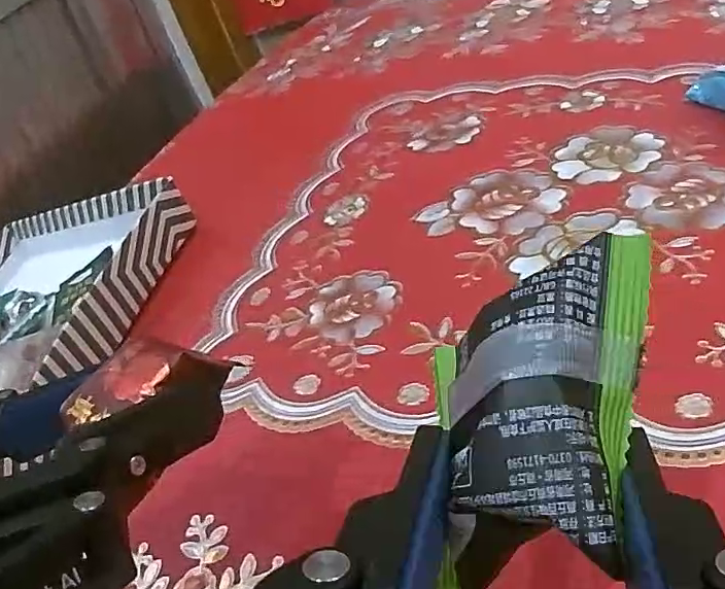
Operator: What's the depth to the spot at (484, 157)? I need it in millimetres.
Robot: 343 millimeters
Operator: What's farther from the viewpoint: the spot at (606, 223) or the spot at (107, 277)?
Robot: the spot at (107, 277)
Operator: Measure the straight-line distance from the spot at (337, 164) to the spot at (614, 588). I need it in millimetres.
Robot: 311 millimeters
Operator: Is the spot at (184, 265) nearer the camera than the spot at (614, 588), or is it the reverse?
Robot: the spot at (614, 588)
